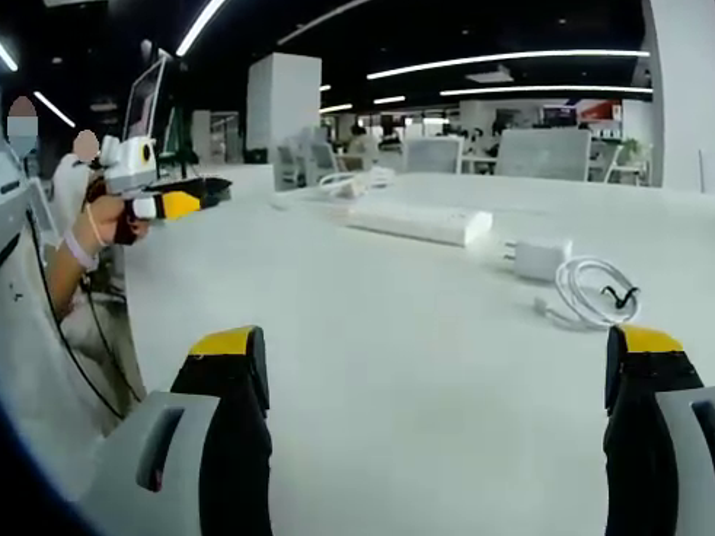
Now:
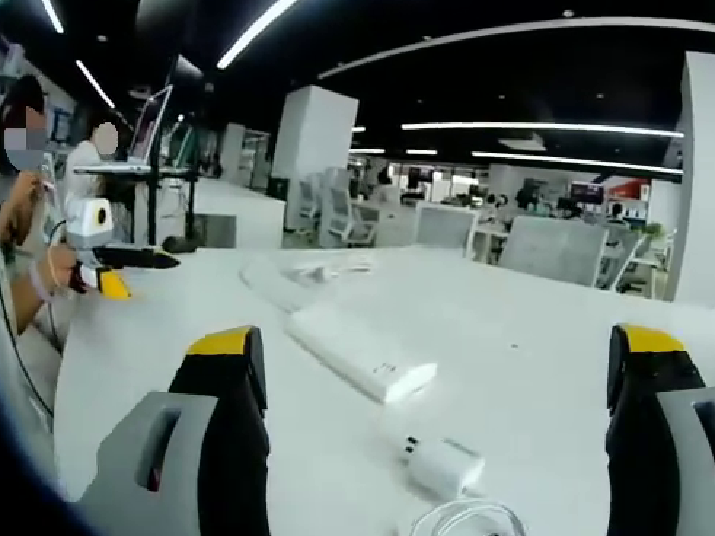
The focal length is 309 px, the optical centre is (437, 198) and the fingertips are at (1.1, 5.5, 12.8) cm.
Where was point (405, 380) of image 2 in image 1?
[474, 224]
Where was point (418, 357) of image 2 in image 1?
[476, 211]
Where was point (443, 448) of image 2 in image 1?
[539, 237]
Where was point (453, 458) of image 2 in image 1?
[549, 240]
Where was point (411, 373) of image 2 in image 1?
[477, 217]
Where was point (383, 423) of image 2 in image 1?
[470, 257]
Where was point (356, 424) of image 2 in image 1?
[449, 260]
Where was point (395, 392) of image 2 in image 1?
[470, 235]
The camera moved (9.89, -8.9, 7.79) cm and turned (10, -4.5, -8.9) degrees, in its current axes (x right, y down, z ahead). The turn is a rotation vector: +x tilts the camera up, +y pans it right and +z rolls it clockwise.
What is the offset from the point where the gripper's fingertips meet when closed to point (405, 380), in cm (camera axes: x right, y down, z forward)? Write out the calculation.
Match in image 1: (474, 224)
Lens distortion: too large to triangulate
Depth ≈ 28.9 cm
Right of the camera ≈ -3.4 cm
Down from the camera ≈ 19.6 cm
Offset = (right, down, depth) − fingertips = (-3.4, 19.6, 28.9) − (1.1, 5.5, 12.8) = (-4.5, 14.1, 16.1) cm
Between the fingers? no
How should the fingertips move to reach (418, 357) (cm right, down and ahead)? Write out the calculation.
Match in image 1: (476, 211)
Lens distortion: too large to triangulate
Depth ≈ 33.1 cm
Right of the camera ≈ -2.2 cm
Down from the camera ≈ 18.8 cm
Offset = (right, down, depth) − fingertips = (-2.2, 18.8, 33.1) − (1.1, 5.5, 12.8) = (-3.3, 13.3, 20.3) cm
Between the fingers? no
